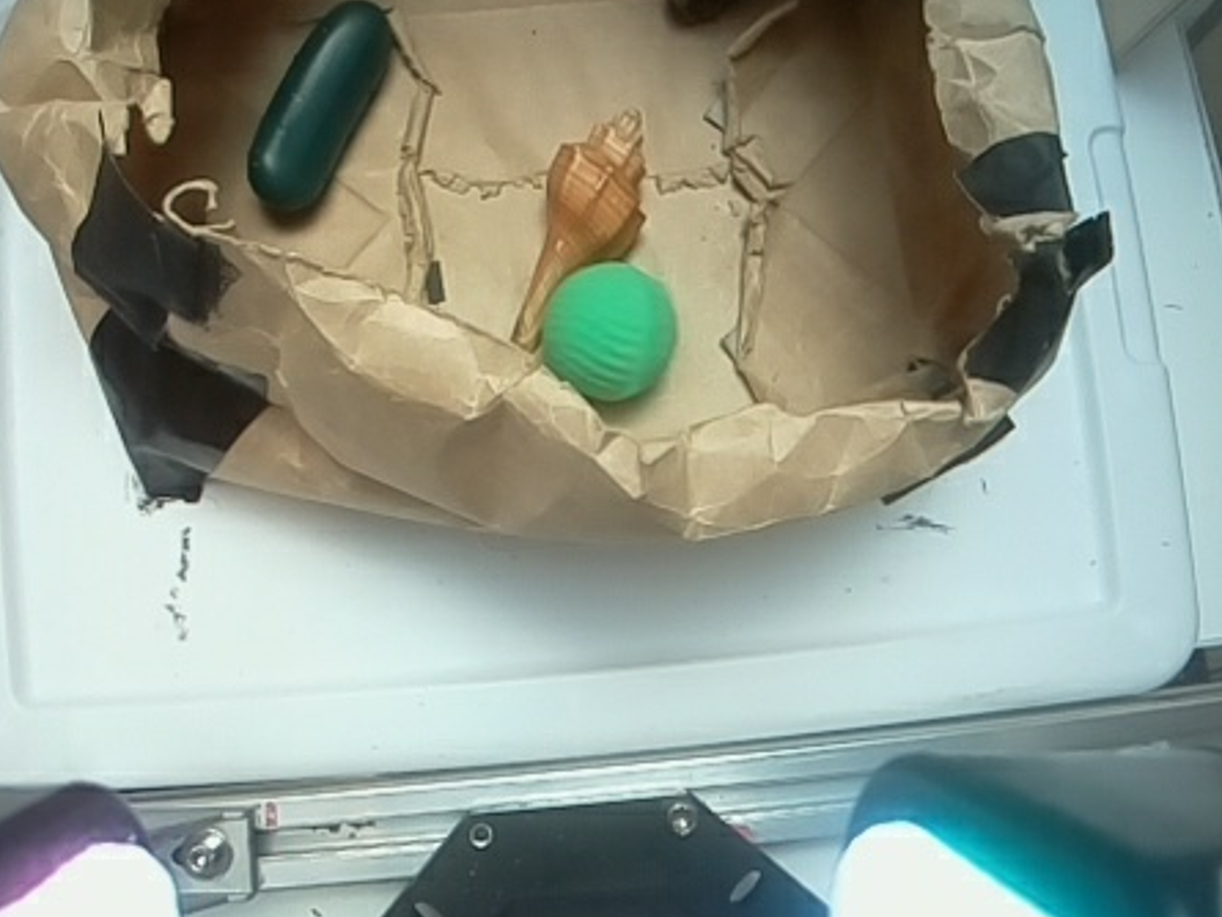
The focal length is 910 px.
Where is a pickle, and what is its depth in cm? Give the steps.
Pixel: (322, 102)
Opposite edges: (266, 208), (372, 4)
Apparent size = √((372 − 266)² + (208 − 4)²) = 230 px
Physical size ≈ 7.3 cm
Distance = focal length × physical size ÷ apparent size = 910 × 7.3 ÷ 230 = 28.9 cm
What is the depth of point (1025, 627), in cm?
27.4
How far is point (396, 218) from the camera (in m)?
0.285
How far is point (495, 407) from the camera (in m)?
0.179
